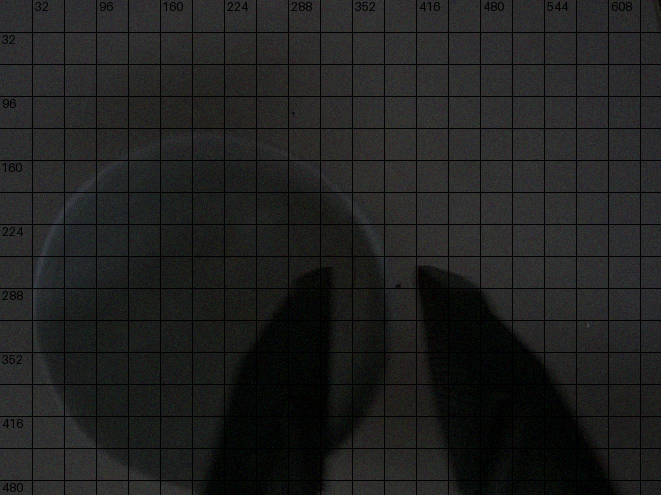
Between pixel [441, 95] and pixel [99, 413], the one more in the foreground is pixel [99, 413].
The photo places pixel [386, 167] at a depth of 0.164 metres.
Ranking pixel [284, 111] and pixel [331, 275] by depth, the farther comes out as pixel [284, 111].
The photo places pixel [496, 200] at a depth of 0.159 metres.
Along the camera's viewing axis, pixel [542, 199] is 0.156 metres out.
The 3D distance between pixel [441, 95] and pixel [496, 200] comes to 0.047 metres.
